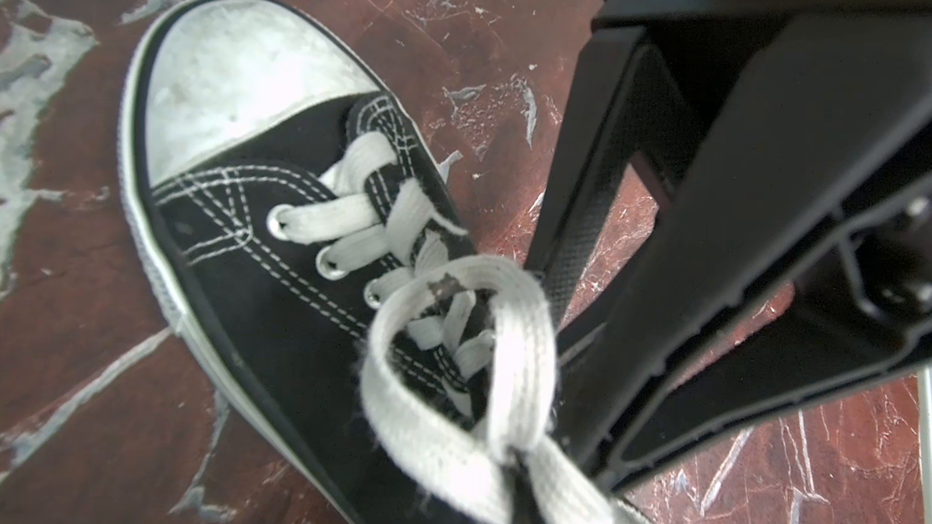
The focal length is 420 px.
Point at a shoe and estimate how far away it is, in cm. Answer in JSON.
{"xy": [254, 140], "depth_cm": 11.8}
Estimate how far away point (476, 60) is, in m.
0.212
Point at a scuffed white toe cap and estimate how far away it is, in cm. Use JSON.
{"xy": [246, 63], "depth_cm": 12.3}
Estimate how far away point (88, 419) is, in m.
0.116
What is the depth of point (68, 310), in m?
0.122
